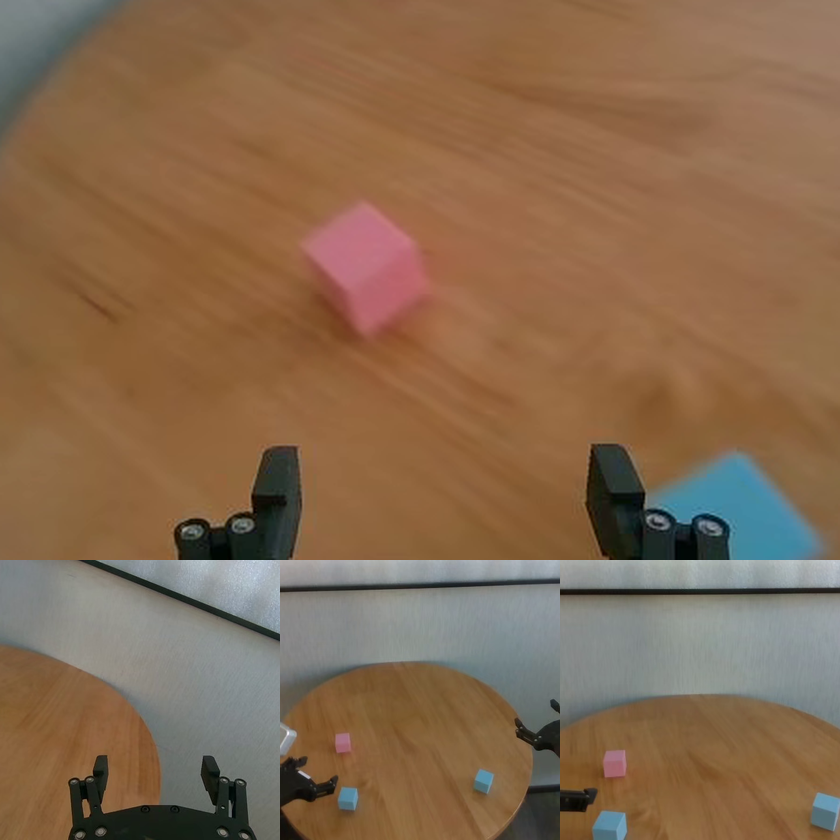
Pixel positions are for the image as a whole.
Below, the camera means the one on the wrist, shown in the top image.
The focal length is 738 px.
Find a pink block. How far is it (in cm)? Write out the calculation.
Pixel: (368, 269)
Edge pixels: (338, 217), (402, 316)
Apparent size = sqrt((402 - 338)^2 + (316 - 217)^2) = 118 px
True size ≈ 4.4 cm
Depth = focal length * true size / apparent size = 738 * 4.4 / 118 = 27.5 cm
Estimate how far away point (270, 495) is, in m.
0.152
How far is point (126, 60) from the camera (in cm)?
41.5
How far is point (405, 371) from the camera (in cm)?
26.3
